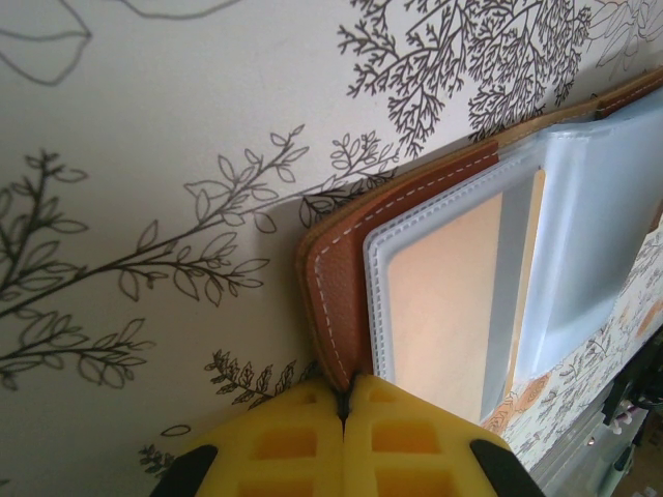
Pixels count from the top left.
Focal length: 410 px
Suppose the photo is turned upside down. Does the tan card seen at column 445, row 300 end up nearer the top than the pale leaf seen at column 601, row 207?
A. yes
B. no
A.
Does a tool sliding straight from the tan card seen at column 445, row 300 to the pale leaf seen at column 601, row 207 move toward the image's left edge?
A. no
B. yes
A.
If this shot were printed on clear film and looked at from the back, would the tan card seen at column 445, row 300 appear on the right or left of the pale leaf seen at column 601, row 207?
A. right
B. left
A.
